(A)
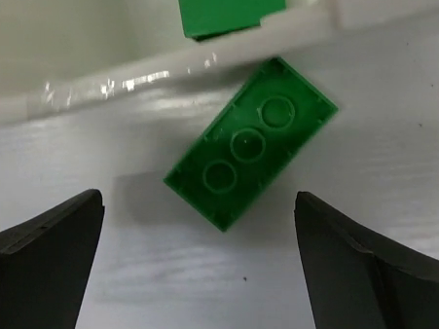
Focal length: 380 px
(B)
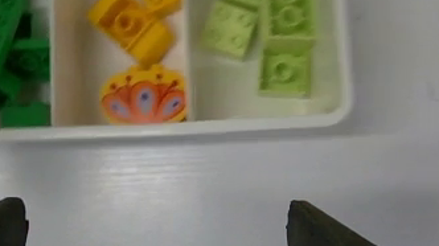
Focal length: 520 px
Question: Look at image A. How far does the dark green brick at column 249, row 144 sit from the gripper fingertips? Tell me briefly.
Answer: 1.2 in away.

